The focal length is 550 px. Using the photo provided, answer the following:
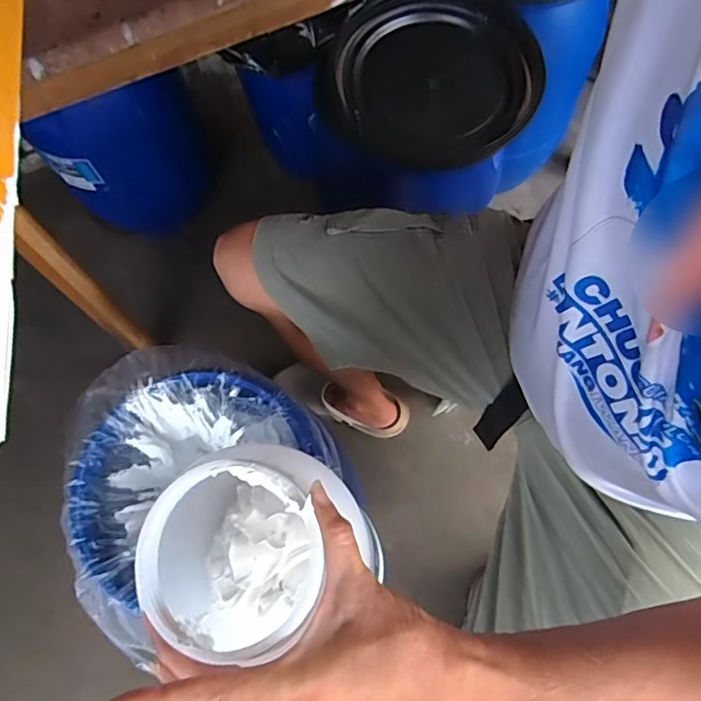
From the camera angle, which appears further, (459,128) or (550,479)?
(459,128)

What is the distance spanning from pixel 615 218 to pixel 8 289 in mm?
354

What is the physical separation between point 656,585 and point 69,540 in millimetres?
554

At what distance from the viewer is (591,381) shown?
1.238 feet

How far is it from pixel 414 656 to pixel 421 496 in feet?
2.495

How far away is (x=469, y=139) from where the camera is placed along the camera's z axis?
0.715 m

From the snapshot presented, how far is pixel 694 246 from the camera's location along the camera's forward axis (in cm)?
25.9

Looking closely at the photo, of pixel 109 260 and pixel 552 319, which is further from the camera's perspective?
pixel 109 260

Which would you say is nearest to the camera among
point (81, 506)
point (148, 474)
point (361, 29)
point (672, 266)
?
point (672, 266)

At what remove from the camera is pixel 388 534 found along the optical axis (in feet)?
3.310

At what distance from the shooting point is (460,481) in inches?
41.02

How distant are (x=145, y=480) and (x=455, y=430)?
0.618 meters

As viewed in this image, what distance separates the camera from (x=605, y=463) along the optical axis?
0.412 m

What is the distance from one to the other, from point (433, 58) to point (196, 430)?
57.7 centimetres

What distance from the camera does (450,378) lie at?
0.615 meters

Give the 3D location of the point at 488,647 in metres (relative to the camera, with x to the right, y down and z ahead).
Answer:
(0.078, 0.167, 0.306)

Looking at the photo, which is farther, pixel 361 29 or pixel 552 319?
pixel 361 29

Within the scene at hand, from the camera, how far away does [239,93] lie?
145.3 cm

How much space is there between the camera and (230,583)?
0.457m

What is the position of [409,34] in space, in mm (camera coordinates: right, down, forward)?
(81, -435, 764)

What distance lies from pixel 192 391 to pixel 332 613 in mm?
386

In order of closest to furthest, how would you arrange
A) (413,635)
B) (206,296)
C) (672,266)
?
(672,266)
(413,635)
(206,296)

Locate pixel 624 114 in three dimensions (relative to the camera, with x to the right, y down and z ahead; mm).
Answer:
(143, -123, 287)
